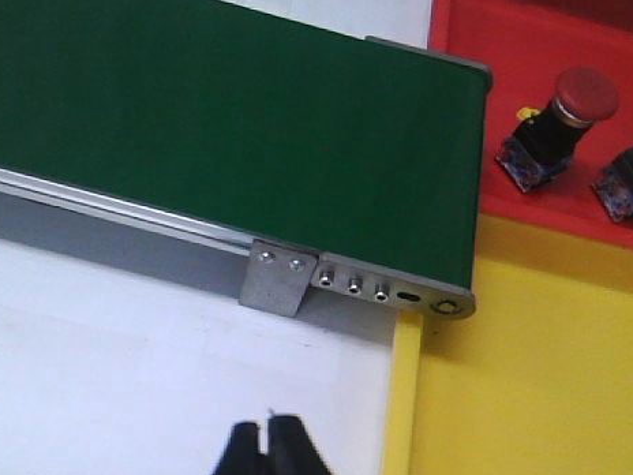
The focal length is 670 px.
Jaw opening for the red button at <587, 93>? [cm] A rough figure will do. 4
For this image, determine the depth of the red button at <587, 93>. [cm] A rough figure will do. 39
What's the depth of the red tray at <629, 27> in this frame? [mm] 536
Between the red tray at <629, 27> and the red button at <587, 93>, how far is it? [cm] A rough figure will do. 20
